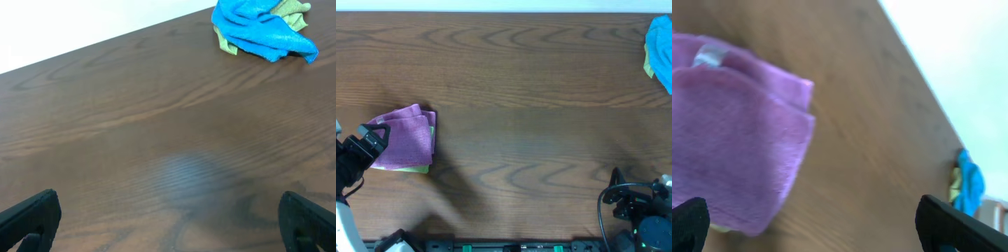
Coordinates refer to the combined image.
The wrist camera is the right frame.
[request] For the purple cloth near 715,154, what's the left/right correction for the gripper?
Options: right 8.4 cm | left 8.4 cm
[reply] left 8.4 cm
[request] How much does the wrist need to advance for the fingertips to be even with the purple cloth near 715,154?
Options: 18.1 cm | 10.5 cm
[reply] 10.5 cm
